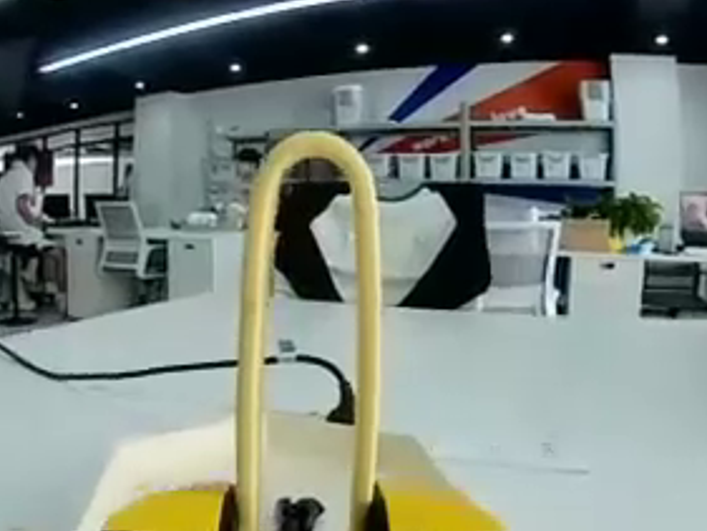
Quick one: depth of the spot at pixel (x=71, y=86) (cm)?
Maybe 500.4 cm.
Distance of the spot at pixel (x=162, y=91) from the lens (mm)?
The depth is 5723 mm.
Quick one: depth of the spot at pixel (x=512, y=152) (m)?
4.794 m, roughly.
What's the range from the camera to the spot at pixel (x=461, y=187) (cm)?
Roughly 111.7 cm.
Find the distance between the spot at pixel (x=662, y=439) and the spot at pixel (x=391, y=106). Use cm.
roughly 537.2 cm
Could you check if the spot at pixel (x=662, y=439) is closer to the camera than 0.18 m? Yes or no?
No
